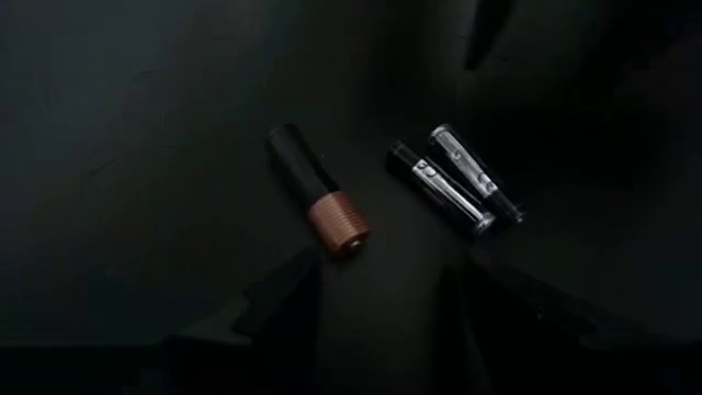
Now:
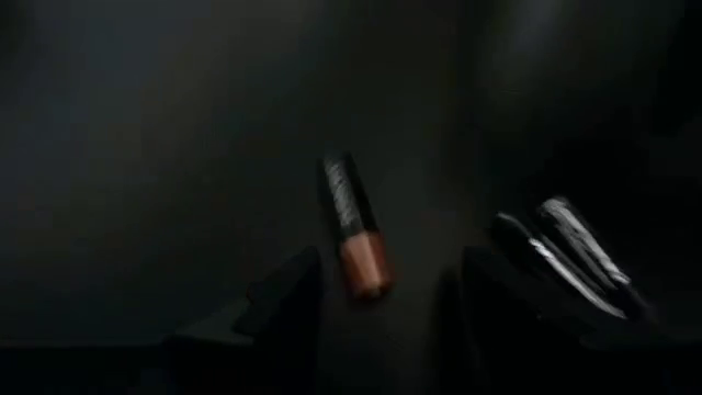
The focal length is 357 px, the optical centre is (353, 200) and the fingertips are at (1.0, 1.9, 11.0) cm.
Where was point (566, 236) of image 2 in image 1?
[454, 161]
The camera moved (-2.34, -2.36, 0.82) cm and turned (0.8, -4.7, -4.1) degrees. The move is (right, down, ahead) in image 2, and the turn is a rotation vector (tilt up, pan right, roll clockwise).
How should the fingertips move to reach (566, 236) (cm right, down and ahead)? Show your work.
In image 1: (454, 161)
Lens distortion: small
Corrected for the turn = (454, 161) rotated by (-0.8, 4.7, 4.1) degrees = (489, 174)
Disparity in x = 489 - 566 = -77 px
Pixels from centre = 489 - 353 = 136 px
Depth = (focal length × move right - pixels from centre × move ahead) / disparity = (357 × (-2.34) - 136 × 0.82) / (-77) = (-835.38 - 111.52) / (-77) = -946.9 / (-77) = 12.3 cm
Right of the camera = (x - centre x) × depth / focal length = (566 - 353) × 12.3 / 357 = 7.3 cm
Down from the camera = (y - centre y) × depth / focal length = (236 - 200) × 12.3 / 357 = 1.2 cm
From the fingertips = (right, down, depth) - fingertips = (7.3, 1.2, 12.3) - (1.0, 1.9, 11.0) = (6.3, -0.7, 1.3) cm
Between the fingers? no
